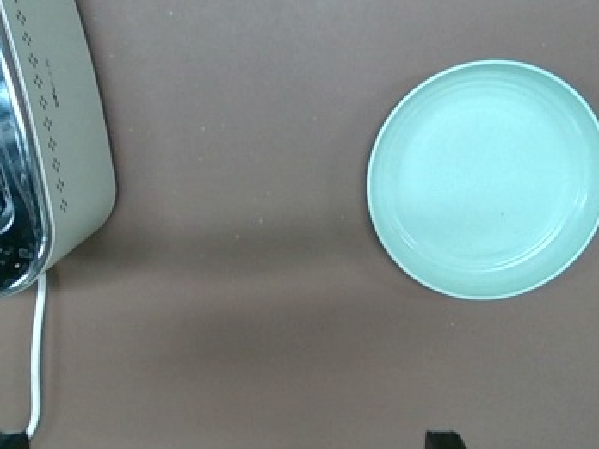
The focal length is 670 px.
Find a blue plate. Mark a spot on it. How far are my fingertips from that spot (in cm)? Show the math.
Where the fingertips would meet: pixel (230, 445), depth ≈ 16.4 cm
Blue plate: pixel (491, 160), depth ≈ 56.1 cm
Ahead = object depth - fingertip depth = 56.1 - 16.4 = 39.7 cm
Right of the fingertips ≈ 19.4 cm
Down from the fingertips ≈ -9.0 cm
Distance = √(ahead² + right² + down²) = √(39.7² + 19.4² + (-9.0)²) = 45.1 cm
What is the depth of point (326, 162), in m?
0.568
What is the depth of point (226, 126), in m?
0.564
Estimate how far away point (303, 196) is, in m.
0.574
